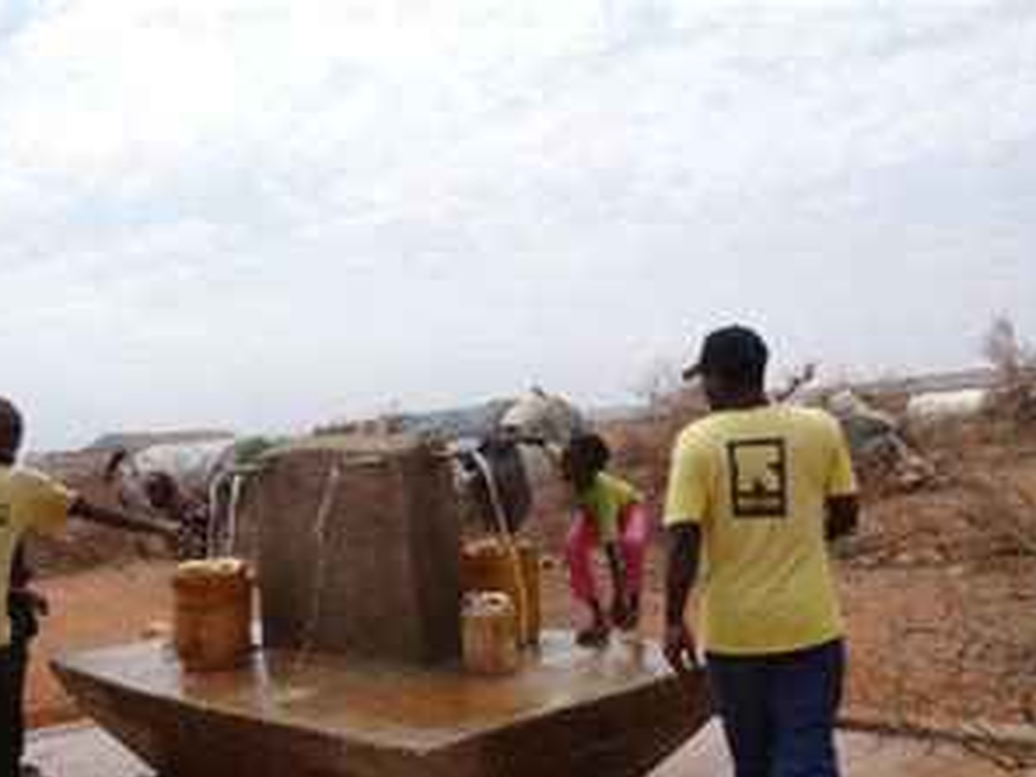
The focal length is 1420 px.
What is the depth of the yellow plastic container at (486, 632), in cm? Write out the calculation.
Edges: (490, 591), (490, 674)
True size ≈ 29.1 cm
Size in the image = 674 - 591 = 83 px
Distance = focal length * true size / size in the image = 1420 * 29.1 / 83 = 497.9 cm
